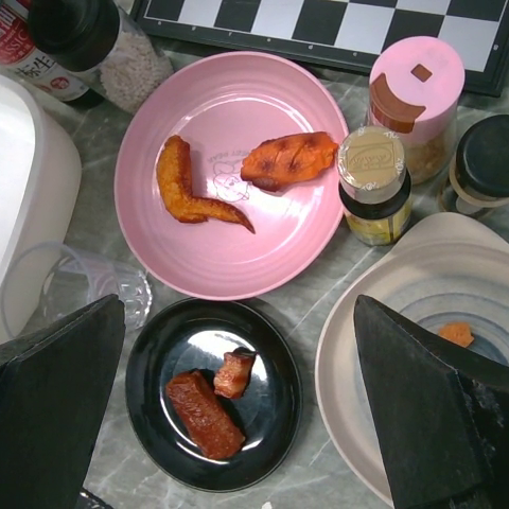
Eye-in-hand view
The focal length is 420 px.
Tracing a straight line with your finger from the pink-lidded shaker at (418, 74) toward the black-lidded jar at (503, 158), do you move right or left? -> right
If a strip of tape covers one side edge of the picture far enough to hide the black-lidded jar at (503, 158) but not the pink-lidded shaker at (418, 74), which edge is it on: left or right? -> right
